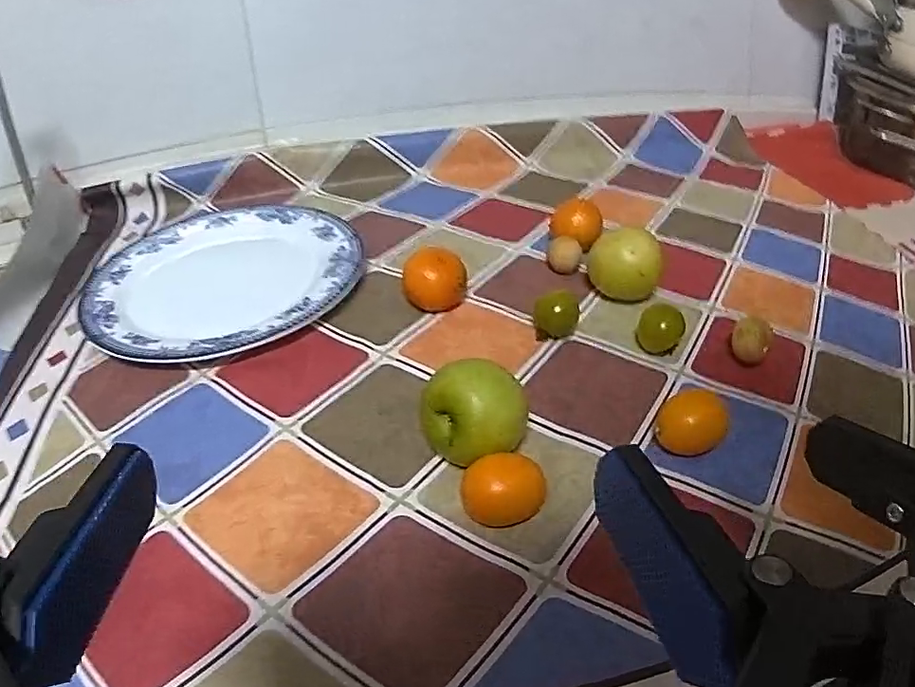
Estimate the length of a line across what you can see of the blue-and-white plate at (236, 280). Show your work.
Real size ≈ 21.4 cm
Edges: (82, 323), (362, 243)
Size in pixels = √((362 − 82)² + (323 − 243)²) = 291 px
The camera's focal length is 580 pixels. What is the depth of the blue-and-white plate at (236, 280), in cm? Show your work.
Depth = focal length × real size ÷ size in pixels = 580 × 21.4 ÷ 291 = 42.7 cm
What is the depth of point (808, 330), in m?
0.306
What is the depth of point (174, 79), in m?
0.524
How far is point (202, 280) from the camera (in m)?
0.432
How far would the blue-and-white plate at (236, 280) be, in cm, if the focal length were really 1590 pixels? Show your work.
Depth = focal length × real size ÷ size in pixels = 1590 × 21.4 ÷ 291 = 116.9 cm
